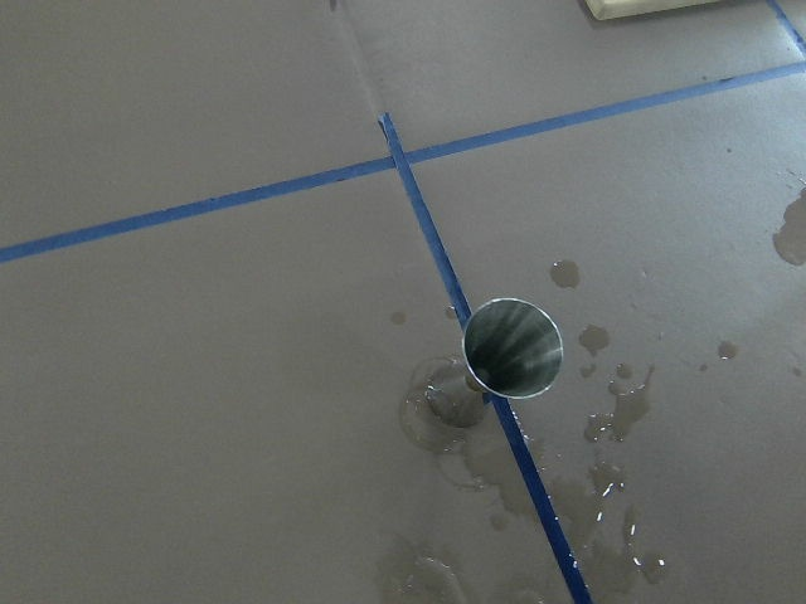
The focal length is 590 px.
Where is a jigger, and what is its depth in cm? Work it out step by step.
Pixel: (522, 327)
Edge pixels: (463, 345), (535, 394)
Size in the image = √((535 − 463)² + (394 − 345)²) = 87 px
Real size ≈ 4.0 cm
Distance = focal length × real size / size in the image = 590 × 4.0 / 87 = 27.1 cm
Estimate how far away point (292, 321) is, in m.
0.377
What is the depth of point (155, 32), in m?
0.435
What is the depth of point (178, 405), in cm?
35.0
